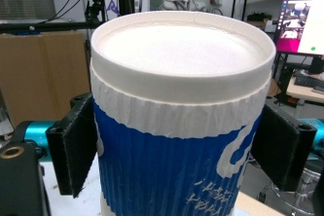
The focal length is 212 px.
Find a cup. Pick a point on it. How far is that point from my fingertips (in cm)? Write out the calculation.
Where the fingertips would meet: at (170, 132), depth ≈ 11.2 cm
Cup: at (176, 146), depth ≈ 6.7 cm
Ahead = object depth - fingertip depth = 6.7 - 11.2 = -4.5 cm
Right of the fingertips ≈ -0.2 cm
Down from the fingertips ≈ 0.1 cm
Distance = √(ahead² + right² + down²) = √((-4.5)² + (-0.2)² + 0.1²) = 4.5 cm
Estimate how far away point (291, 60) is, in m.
2.560
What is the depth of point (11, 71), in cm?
171.7
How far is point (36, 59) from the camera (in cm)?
179.2
